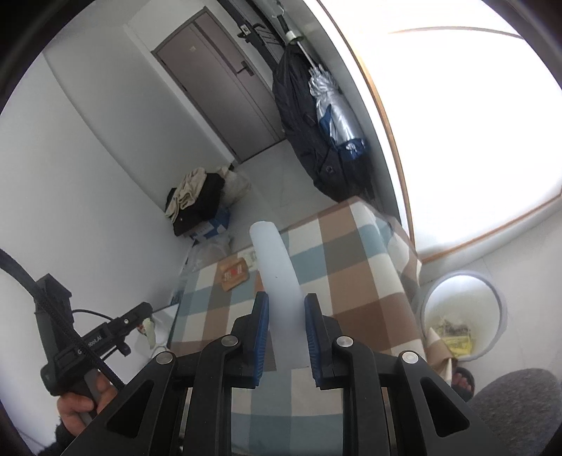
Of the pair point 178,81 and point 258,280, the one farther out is point 178,81.
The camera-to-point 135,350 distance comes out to 845 mm.
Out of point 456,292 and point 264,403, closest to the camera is point 264,403.
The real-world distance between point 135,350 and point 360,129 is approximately 1341 mm.
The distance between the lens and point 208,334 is 356 mm.
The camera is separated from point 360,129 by 399 mm.
